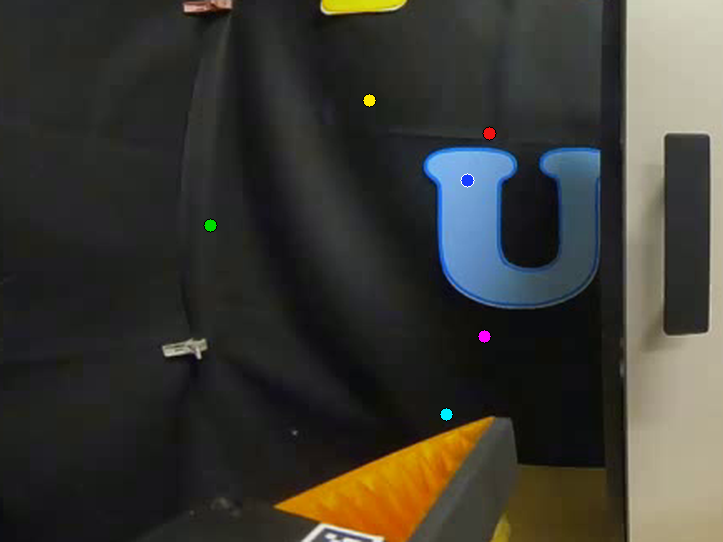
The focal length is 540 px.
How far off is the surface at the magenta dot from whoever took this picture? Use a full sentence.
The camera sees the surface at the magenta dot at a depth of 88.9 centimetres.
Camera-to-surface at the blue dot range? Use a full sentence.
Relative to the camera, the surface at the blue dot sits at a depth of 84.5 centimetres.
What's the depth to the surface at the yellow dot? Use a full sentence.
The range from the camera to the surface at the yellow dot is 89.6 centimetres.
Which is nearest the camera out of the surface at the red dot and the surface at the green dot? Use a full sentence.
Of the surface at the green dot and the surface at the red dot, the one nearer the lens is the surface at the red dot.
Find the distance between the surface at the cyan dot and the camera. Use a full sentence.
The range from the camera to the surface at the cyan dot is 94.4 centimetres.
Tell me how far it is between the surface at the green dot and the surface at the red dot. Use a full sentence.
The distance separating the surface at the green dot and the surface at the red dot is roughly 56.8 centimetres.
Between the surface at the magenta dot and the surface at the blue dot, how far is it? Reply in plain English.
Straight-line distance, the surface at the blue dot to the surface at the magenta dot: 29.8 centimetres.
